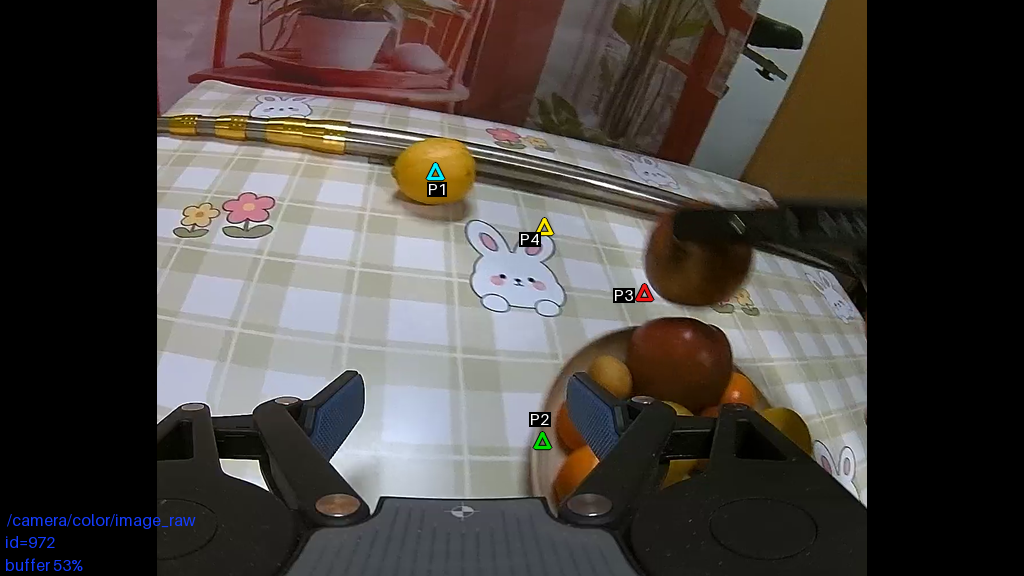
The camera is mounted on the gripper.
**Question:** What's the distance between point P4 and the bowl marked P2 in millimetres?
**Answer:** 210

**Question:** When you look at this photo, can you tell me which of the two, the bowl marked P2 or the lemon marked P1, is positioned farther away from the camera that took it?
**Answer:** lemon

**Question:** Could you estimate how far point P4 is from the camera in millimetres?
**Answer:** 365

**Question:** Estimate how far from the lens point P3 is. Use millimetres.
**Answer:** 345

